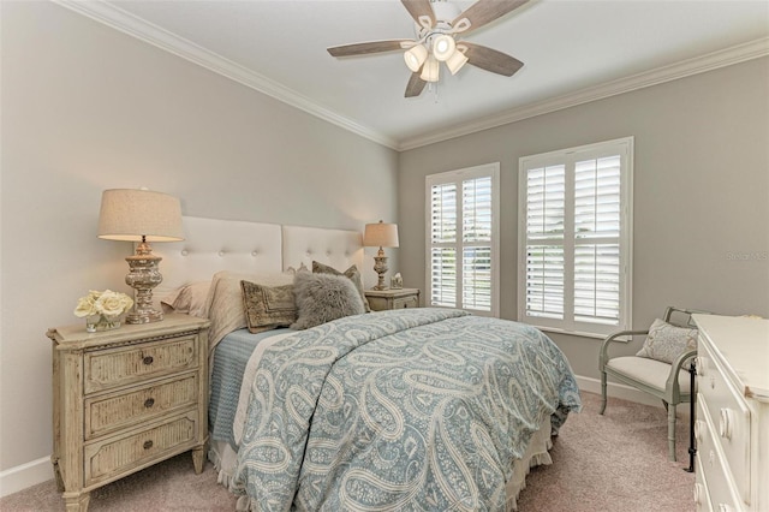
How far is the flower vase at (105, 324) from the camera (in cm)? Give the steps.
Opposite edges: (85, 323), (122, 323)
Physical size ~ 17.9 cm
Size in pixels = 122 - 85 = 37 px
Focal length ~ 350 px
Depth = focal length * physical size / size in pixels = 350 * 17.9 / 37 = 169.3 cm
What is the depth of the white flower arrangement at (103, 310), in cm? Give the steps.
Opposite edges: (74, 310), (130, 309)
Physical size ~ 27.2 cm
Size in pixels = sqrt((130 - 74)**2 + (310 - 309)**2) = 56 px
Depth = focal length * physical size / size in pixels = 350 * 27.2 / 56 = 170.0 cm
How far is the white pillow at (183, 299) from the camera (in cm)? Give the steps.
Opposite edges: (161, 300), (207, 300)
Physical size ~ 30.2 cm
Size in pixels = 207 - 161 = 46 px
Depth = focal length * physical size / size in pixels = 350 * 30.2 / 46 = 229.8 cm
